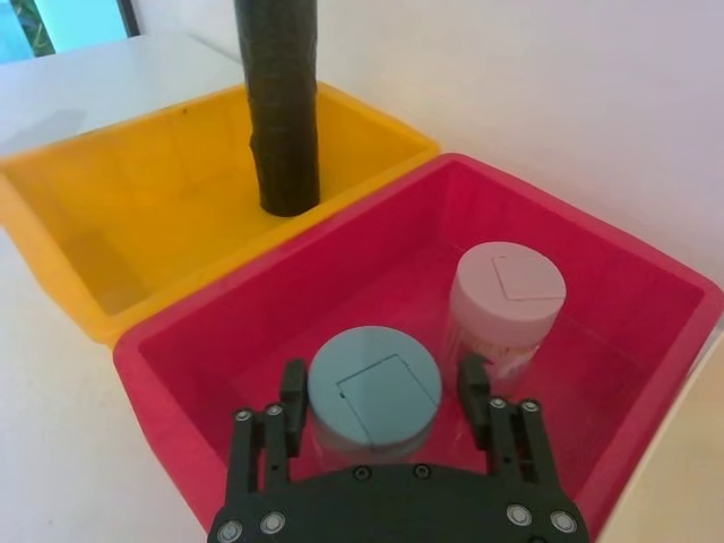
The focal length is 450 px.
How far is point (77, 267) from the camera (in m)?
0.31
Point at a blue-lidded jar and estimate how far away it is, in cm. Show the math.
Pixel: (373, 384)
Endpoints: (307, 384), (441, 393)
Size in the image = sqrt((441 - 307)^2 + (393 - 384)^2) = 134 px
Actual size: about 5.0 cm
Depth = focal length * actual size / size in the image = 450 * 5.0 / 134 = 16.8 cm
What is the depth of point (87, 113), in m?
0.46
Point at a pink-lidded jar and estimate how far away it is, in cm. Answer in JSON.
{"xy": [505, 290], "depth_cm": 20.2}
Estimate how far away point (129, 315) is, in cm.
19.8
